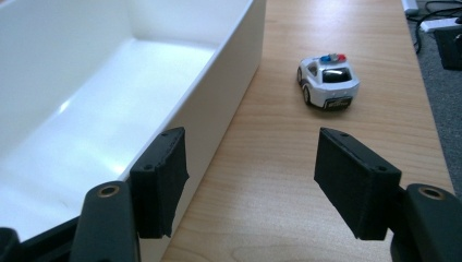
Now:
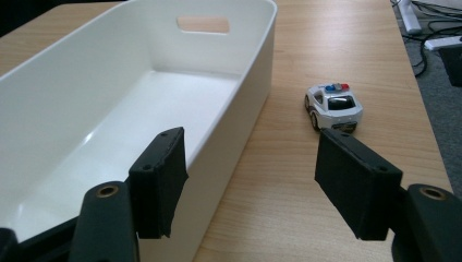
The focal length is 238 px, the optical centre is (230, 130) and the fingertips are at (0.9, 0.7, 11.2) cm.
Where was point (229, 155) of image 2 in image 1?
[212, 129]
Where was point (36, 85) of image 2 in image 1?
out of view
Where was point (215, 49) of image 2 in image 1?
[201, 16]
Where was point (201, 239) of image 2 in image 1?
[180, 219]
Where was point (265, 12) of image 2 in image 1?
out of view
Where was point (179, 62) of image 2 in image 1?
[162, 31]
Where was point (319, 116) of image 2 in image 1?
[312, 89]
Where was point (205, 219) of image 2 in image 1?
[184, 199]
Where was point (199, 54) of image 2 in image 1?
[184, 20]
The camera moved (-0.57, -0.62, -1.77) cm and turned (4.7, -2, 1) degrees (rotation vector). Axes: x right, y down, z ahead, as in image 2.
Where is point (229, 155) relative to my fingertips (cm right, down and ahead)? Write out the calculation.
Same point in image 1: (212, 129)
Lens distortion: small
With the camera's turn undone = (212, 129) rotated by (-4.7, 2, -1) degrees = (220, 149)
Disparity in x = 220 − 229 = -9 px, too small to triangulate
Estimated depth ≈ 18.3 cm
Right of the camera = (x − centre x) × depth / focal length = (229 − 230) × 18.3 / 238 = -0.1 cm
Down from the camera = (y − centre y) × depth / focal length = (155 − 130) × 18.3 / 238 = 1.9 cm
Offset = (right, down, depth) − fingertips = (-0.1, 1.9, 18.3) − (0.9, 0.7, 11.2) = (-1.0, 1.2, 7.1) cm
If I closed now, would that point be between the fingertips? no
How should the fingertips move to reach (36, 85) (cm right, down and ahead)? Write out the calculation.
Same point in image 1: out of view, so can't triangulate
Estimated depth ≈ 22.2 cm
Right of the camera ≈ -18.3 cm
Down from the camera ≈ -4.2 cm
Offset = (right, down, depth) − fingertips = (-18.3, -4.2, 22.2) − (0.9, 0.7, 11.2) = (-19.2, -4.9, 11.0) cm
If I closed now, would that point be between the fingertips? no
